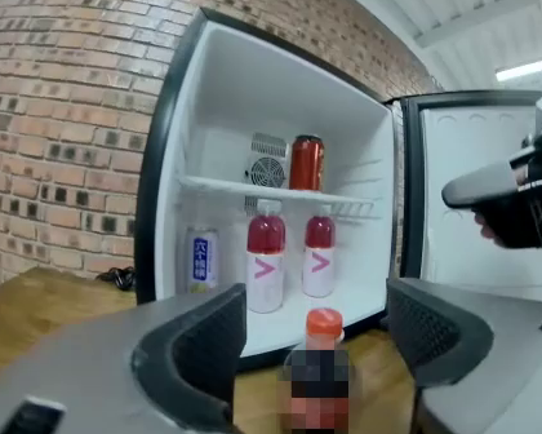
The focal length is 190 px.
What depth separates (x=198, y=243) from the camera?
0.952 ft

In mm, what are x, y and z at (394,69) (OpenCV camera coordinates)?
(831, -1031, 943)

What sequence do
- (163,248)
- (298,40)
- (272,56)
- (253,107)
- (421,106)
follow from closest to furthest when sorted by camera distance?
1. (163,248)
2. (272,56)
3. (421,106)
4. (253,107)
5. (298,40)

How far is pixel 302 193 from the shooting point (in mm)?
300

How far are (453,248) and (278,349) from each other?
32.2 centimetres

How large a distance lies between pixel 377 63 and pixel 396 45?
486mm

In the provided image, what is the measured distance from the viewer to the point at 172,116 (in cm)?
18.4

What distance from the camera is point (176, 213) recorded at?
271 mm

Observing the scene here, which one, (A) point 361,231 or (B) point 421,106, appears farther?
(A) point 361,231

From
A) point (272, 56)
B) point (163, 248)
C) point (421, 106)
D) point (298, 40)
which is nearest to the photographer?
point (163, 248)

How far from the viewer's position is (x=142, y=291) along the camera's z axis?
18.9cm

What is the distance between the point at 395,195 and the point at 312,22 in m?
0.967

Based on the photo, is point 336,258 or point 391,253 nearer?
point 391,253

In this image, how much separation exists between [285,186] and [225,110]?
22.0 centimetres

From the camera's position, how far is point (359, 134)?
0.396m

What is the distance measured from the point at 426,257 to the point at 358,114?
1.052ft

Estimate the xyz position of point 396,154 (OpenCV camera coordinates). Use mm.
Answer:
(248, -121, 321)

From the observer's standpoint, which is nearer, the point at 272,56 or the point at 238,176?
the point at 272,56

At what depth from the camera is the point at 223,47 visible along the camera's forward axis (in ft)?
0.713

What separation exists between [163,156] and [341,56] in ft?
3.430

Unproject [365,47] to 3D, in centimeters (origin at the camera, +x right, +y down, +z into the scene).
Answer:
(53.7, -102.7, 81.5)

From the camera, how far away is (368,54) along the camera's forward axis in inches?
32.54

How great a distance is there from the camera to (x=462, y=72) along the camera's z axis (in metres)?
1.217
